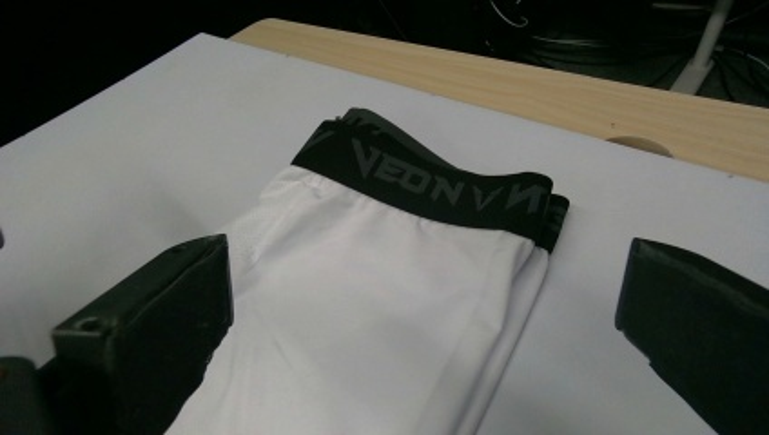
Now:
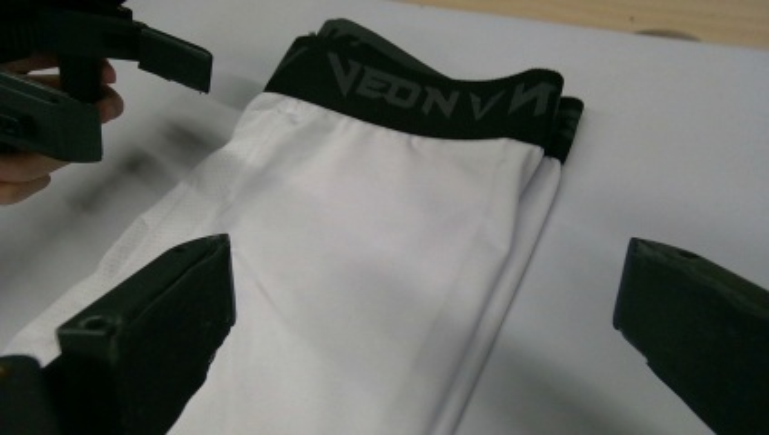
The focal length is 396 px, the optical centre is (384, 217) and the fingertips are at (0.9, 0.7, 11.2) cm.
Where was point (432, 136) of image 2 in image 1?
[439, 221]
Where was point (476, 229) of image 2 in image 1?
[473, 308]
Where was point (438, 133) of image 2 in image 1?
[443, 218]
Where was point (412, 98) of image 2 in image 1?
[423, 185]
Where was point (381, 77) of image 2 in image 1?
[397, 163]
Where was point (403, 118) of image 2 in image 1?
[414, 202]
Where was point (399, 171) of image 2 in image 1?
[409, 249]
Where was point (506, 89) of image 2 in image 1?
[504, 186]
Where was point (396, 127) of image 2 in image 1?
[407, 209]
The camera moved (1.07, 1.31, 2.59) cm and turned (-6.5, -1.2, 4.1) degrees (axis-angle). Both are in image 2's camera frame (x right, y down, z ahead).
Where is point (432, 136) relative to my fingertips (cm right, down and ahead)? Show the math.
In image 1: (439, 221)
Lens distortion: small
Without the rotation = (439, 221) rotated by (6.5, 1.2, -4.1) degrees = (446, 172)
Parallax in y = 172 - 136 = 36 px
Pixels from centre = 172 - 217 = -45 px
Depth = (focal length * move down - pixels from centre * move ahead) / parallax = (396 * 1.31 - (-45) * 2.59) / 36 = (518.76 - (-116.55)) / 36 = 635.31 / 36 = 17.6 cm
Right of the camera = (x - centre x) * depth / focal length = (432 - 384) * 17.6 / 396 = 2.1 cm
Down from the camera = (y - centre y) * depth / focal length = (136 - 217) * 17.6 / 396 = -3.6 cm
Offset = (right, down, depth) - fingertips = (2.1, -3.6, 17.6) - (0.9, 0.7, 11.2) = (1.2, -4.3, 6.4) cm
Would the fingertips close on that exact spot? no
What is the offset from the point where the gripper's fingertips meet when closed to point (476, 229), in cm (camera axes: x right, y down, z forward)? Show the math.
In image 1: (473, 308)
Lens distortion: small
Without the rotation = (473, 308) rotated by (6.5, 1.2, -4.1) degrees = (485, 255)
Parallax in y = 255 - 229 = 26 px
Pixels from centre = 255 - 217 = 38 px
Depth = (focal length * move down - pixels from centre * move ahead) / parallax = (396 * 1.31 - 38 * 2.59) / 26 = (518.76 - 98.42) / 26 = 420.34 / 26 = 16.2 cm
Right of the camera = (x - centre x) * depth / focal length = (476 - 384) * 16.2 / 396 = 3.8 cm
Down from the camera = (y - centre y) * depth / focal length = (229 - 217) * 16.2 / 396 = 0.5 cm
Offset = (right, down, depth) - fingertips = (3.8, 0.5, 16.2) - (0.9, 0.7, 11.2) = (2.9, -0.2, 5.0) cm
Would the fingertips close on that exact spot? no
